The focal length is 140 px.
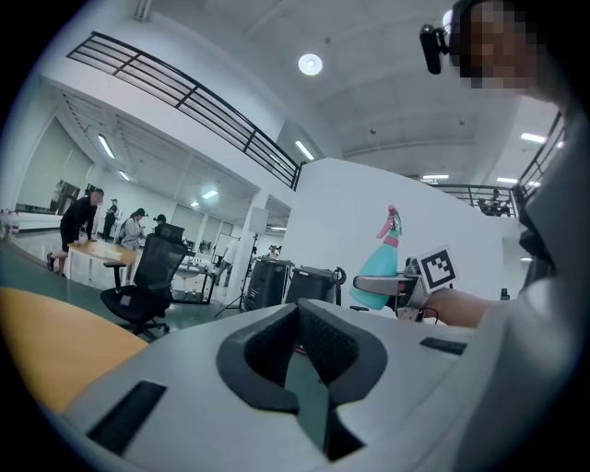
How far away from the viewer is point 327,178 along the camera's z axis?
288.7 centimetres

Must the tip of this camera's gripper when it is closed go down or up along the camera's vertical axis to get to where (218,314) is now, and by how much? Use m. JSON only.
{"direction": "down", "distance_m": 1.180}

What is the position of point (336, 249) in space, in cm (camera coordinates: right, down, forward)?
(73.2, 25.6, 239.0)

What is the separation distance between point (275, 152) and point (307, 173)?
36.37 inches

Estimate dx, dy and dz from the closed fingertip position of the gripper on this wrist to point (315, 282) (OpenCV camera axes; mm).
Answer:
(231, 508, 1471)

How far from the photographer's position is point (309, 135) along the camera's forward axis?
3.708 metres

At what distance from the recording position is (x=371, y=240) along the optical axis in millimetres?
2094

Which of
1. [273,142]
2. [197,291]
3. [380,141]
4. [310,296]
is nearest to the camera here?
[310,296]

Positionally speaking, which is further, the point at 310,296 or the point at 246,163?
the point at 246,163

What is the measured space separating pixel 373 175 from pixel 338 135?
11.429 feet

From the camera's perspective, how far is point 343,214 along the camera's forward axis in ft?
8.133

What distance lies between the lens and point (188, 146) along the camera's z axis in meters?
1.514

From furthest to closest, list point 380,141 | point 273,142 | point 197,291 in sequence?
1. point 380,141
2. point 273,142
3. point 197,291

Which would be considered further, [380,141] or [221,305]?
[380,141]

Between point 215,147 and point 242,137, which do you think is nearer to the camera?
point 215,147

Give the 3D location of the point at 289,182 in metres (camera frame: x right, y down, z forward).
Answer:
(-0.165, -1.378, 3.495)

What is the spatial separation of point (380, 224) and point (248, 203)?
3609 millimetres

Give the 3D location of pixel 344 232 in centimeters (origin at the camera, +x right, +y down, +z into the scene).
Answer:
(86.3, -3.7, 238.2)

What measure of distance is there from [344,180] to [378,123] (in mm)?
3192

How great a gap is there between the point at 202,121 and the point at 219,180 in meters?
1.402

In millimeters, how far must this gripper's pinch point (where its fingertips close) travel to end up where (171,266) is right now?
1433

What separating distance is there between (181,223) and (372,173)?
697.2 centimetres

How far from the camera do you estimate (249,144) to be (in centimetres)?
240.2

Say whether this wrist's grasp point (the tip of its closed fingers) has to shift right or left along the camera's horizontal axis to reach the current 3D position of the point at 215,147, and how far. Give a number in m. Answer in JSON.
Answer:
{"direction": "left", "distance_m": 1.268}

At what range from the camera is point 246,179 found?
230.2 cm

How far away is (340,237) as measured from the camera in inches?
94.57

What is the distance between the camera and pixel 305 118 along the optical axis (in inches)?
133.73
